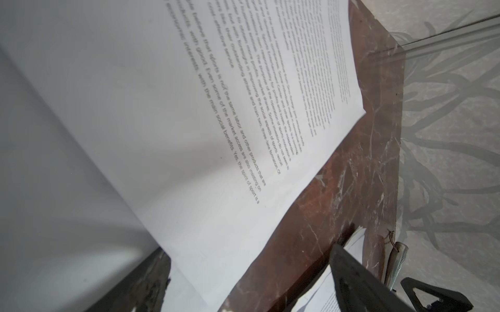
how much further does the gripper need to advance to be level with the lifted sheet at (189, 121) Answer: That'd be 0.035 m.
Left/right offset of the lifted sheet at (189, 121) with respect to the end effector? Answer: 0.032 m to the left, approximately.
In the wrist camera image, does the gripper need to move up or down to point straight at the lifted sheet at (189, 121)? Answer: Up, toward the lifted sheet at (189, 121).
